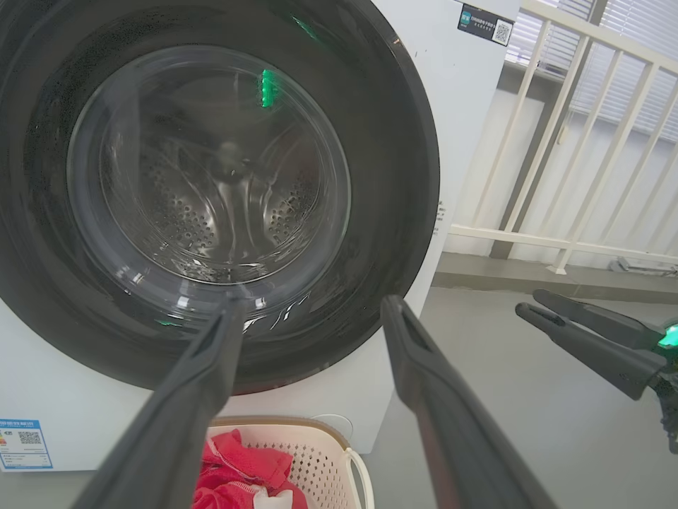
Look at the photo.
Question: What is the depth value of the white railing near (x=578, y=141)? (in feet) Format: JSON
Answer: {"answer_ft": 5.0}

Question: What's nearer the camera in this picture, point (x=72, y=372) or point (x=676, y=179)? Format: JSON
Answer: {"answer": "point (x=72, y=372)"}

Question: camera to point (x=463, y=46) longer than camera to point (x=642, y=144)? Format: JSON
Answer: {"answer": false}

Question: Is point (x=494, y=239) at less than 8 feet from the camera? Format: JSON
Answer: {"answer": true}

